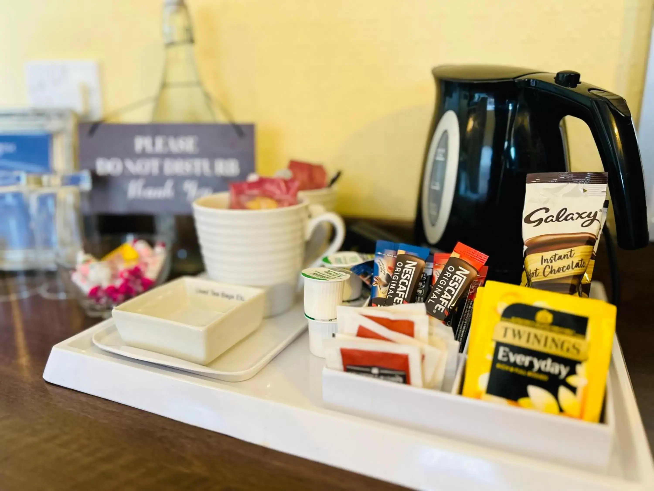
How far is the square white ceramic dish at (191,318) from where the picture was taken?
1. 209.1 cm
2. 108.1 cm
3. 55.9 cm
3. 55.9 cm

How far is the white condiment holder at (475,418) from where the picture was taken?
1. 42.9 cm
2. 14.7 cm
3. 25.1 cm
1. 42.9 cm

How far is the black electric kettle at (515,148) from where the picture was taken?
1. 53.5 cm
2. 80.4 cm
1. 53.5 cm

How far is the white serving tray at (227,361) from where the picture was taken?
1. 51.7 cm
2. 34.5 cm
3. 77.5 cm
1. 51.7 cm

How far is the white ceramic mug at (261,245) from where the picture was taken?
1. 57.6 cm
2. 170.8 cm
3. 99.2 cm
1. 57.6 cm

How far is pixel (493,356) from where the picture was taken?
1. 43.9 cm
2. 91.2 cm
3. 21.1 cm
1. 43.9 cm

